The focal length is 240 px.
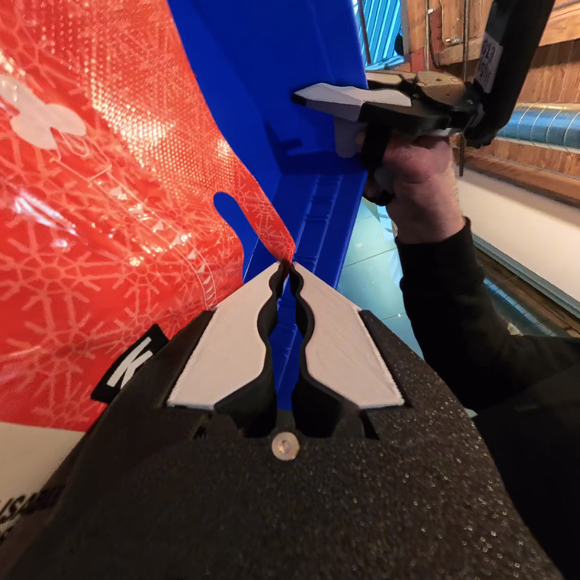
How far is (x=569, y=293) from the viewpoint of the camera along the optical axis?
64.48 inches

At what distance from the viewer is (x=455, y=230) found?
10.66 inches

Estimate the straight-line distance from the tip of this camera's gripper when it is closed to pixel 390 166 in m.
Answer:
0.17

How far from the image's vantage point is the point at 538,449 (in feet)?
0.64

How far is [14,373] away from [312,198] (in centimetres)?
24.9

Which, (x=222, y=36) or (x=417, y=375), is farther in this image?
(x=222, y=36)

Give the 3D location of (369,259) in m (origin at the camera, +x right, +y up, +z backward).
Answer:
(0.927, 0.356, -2.825)

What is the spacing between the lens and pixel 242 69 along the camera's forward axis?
0.21m

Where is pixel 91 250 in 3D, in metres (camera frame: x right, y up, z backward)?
(-0.058, 0.012, -0.071)

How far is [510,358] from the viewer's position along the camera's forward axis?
33.3 cm

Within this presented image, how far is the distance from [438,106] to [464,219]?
0.422ft

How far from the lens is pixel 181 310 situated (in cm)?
10.0

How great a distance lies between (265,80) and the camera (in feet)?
0.72

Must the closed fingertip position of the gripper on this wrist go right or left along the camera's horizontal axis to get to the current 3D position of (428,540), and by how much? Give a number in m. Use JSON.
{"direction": "right", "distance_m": 0.022}

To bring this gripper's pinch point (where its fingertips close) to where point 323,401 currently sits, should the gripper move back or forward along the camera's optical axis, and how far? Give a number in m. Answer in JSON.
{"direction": "back", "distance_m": 0.082}

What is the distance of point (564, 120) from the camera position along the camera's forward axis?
1.47 metres

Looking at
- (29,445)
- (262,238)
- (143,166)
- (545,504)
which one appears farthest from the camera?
(545,504)

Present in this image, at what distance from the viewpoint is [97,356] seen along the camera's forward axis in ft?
0.25

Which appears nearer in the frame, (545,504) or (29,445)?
(29,445)

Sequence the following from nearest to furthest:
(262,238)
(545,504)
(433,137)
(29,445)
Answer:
1. (29,445)
2. (262,238)
3. (545,504)
4. (433,137)

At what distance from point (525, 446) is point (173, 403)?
0.28 m

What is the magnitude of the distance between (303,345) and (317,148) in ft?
0.85

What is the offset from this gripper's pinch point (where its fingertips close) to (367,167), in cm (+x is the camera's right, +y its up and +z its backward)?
(7.9, 10.9, -9.7)

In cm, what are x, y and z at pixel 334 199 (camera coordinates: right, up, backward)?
(4.5, 9.2, -24.9)

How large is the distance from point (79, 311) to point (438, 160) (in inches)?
11.30

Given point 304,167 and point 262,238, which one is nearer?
point 262,238

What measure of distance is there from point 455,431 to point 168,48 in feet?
0.52
